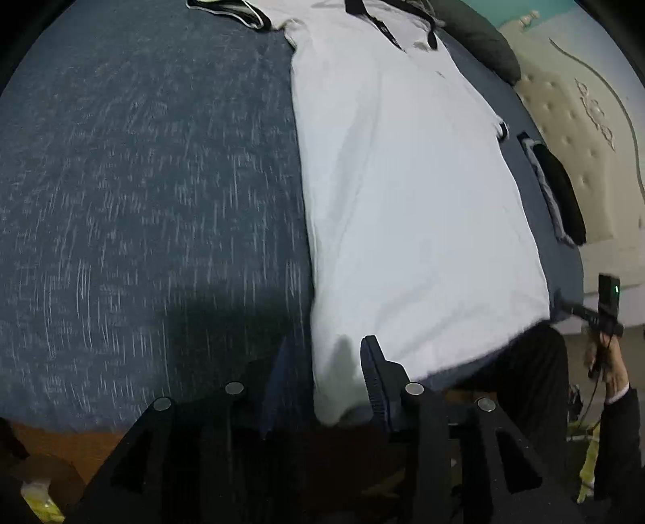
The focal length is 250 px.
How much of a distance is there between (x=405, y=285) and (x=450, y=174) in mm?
168

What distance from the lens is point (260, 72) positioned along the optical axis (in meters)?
0.180

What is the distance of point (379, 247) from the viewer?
0.187m

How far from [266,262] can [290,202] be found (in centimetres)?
4.7

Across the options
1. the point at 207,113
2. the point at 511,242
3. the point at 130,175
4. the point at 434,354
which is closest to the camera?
the point at 130,175

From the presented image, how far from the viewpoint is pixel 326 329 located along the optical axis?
0.159 metres

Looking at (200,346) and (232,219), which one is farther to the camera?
(232,219)

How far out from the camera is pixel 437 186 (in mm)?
237

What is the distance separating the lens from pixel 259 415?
65 mm

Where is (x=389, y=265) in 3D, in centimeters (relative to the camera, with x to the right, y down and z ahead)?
(5.1, -0.7, 18.7)

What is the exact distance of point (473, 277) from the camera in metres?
0.236

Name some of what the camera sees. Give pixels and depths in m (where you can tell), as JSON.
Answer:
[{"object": "cream padded headboard", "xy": [585, 133]}, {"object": "blue flecked bed", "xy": [141, 181], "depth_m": 0.123}, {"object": "white polo shirt", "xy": [403, 194], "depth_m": 0.210}]

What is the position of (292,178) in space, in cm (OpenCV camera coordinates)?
(-2.2, -7.0, 17.3)

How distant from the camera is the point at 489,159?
32.7cm

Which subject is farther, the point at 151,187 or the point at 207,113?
the point at 207,113

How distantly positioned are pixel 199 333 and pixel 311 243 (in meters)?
0.093

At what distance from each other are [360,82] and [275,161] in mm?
171

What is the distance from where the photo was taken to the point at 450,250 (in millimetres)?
226
